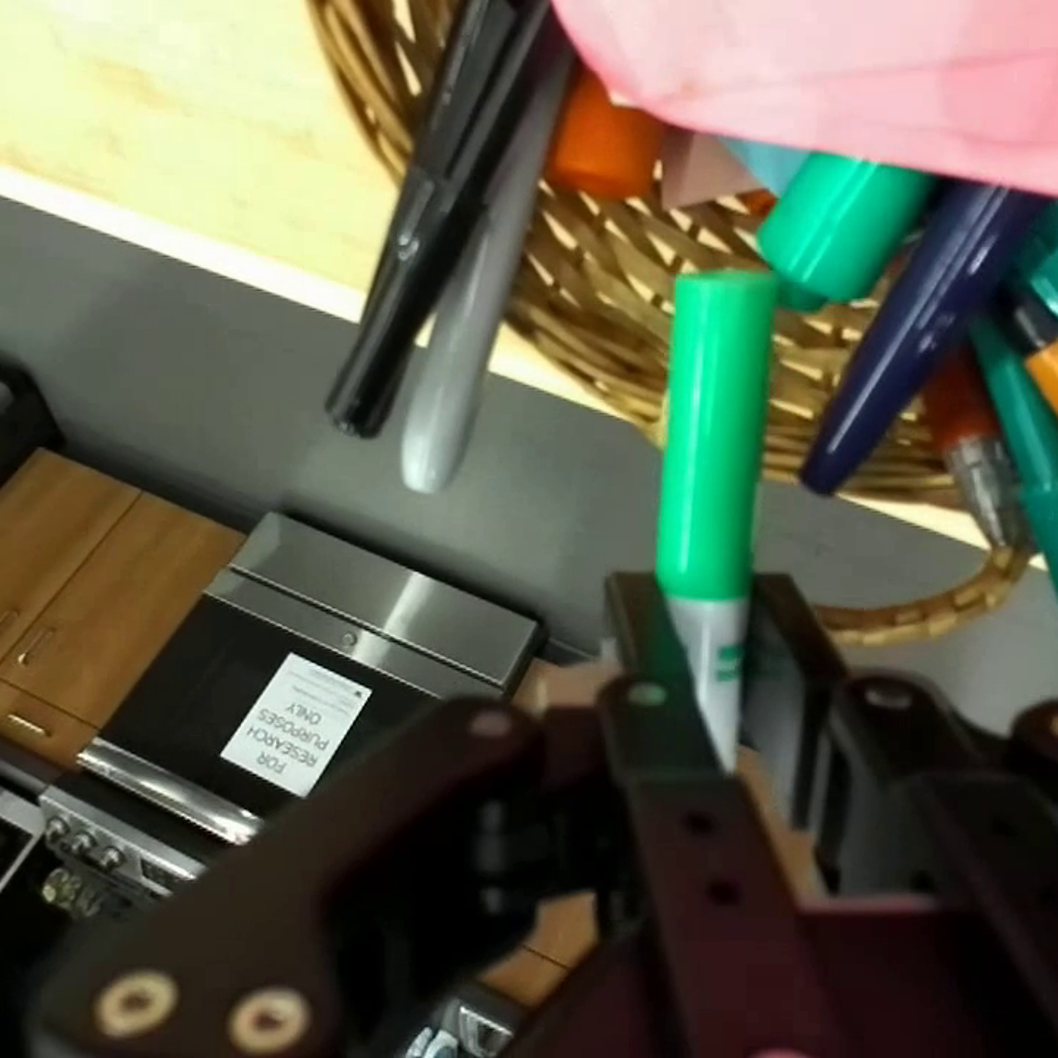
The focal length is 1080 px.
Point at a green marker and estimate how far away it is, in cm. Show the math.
Location: (723, 299)
Opposite edges: (660, 512), (752, 521)
Size in pixels = sqrt((752 - 660)^2 + (521 - 512)^2) = 92 px
Real size ≈ 1.3 cm
Distance = focal length * real size / size in pixels = 1080 * 1.3 / 92 = 15.3 cm
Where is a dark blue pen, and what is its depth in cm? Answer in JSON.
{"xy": [977, 225], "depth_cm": 13.5}
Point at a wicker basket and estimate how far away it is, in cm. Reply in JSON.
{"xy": [606, 310], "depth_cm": 19.5}
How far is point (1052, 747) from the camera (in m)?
0.12
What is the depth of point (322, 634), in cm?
244.0
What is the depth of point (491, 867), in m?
0.12
